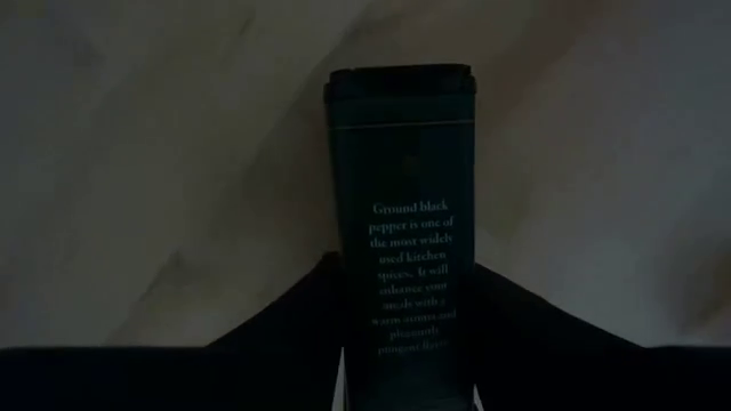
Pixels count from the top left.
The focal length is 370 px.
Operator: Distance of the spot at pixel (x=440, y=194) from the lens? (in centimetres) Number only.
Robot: 8.2
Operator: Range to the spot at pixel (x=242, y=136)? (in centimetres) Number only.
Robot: 12.7
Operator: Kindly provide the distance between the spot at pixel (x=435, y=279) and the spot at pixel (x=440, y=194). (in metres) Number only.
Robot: 0.020
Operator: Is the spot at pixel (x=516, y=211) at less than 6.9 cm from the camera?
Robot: no
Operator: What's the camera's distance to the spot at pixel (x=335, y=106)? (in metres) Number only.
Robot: 0.078
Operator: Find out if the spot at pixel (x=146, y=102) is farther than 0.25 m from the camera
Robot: no
